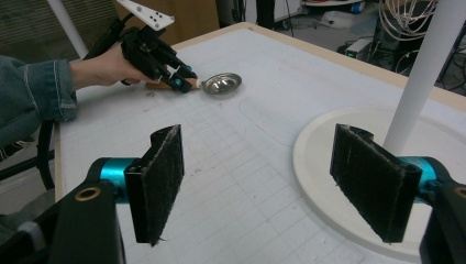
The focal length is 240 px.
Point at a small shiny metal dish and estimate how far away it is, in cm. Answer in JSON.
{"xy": [222, 84], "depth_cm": 44.4}
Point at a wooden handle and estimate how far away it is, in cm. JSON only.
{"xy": [165, 85], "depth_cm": 47.1}
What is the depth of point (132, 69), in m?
0.425
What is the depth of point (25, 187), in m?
1.254
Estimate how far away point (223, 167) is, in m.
0.305
